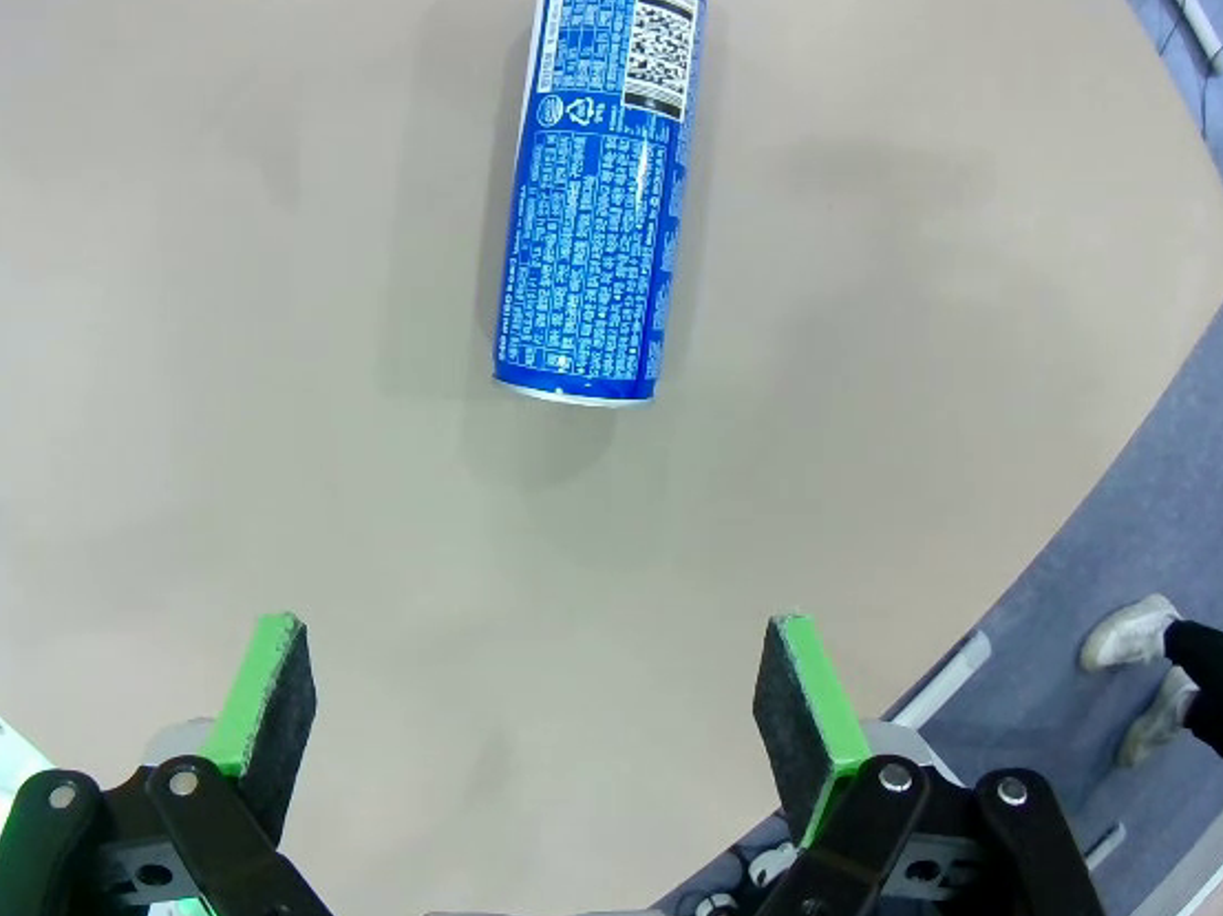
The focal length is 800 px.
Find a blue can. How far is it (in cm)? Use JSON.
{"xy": [617, 36], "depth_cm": 20.8}
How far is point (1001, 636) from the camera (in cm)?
136.1
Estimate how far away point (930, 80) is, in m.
0.272
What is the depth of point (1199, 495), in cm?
135.0
